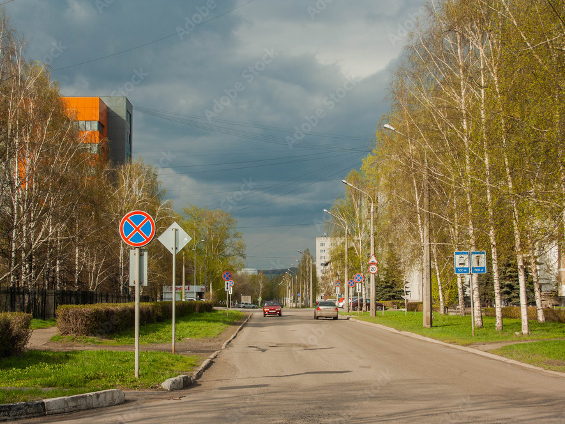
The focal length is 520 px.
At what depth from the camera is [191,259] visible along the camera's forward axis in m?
73.6

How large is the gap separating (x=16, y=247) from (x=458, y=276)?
25.2m

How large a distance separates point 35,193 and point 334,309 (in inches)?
912

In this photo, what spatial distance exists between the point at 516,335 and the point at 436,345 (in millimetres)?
3594

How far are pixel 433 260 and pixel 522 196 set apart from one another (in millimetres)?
22749

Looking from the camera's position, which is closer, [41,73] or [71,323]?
[71,323]

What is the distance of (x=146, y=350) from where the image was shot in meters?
14.4

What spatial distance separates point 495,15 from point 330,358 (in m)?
12.0

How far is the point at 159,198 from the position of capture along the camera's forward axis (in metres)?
47.8

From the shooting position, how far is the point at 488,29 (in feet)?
65.4

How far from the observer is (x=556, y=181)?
15.1m

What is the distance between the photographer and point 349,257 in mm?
53338

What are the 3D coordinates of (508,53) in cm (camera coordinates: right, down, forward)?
(642, -450, 1479)

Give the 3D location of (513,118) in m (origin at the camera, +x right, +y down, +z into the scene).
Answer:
(5.76, -2.33, 12.98)

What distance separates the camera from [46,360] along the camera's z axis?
10384 millimetres

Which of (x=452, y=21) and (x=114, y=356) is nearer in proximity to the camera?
(x=114, y=356)

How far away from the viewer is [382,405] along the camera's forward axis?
7.35m

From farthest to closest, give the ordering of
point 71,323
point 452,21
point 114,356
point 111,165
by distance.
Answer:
point 111,165, point 452,21, point 71,323, point 114,356

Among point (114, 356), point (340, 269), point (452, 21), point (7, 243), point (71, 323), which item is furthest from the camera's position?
point (340, 269)

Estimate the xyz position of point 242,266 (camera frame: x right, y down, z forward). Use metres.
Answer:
(-5.73, 7.91, 75.08)

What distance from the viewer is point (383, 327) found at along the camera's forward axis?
1116 inches

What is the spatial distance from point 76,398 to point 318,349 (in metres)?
9.91

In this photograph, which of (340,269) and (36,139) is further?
(340,269)
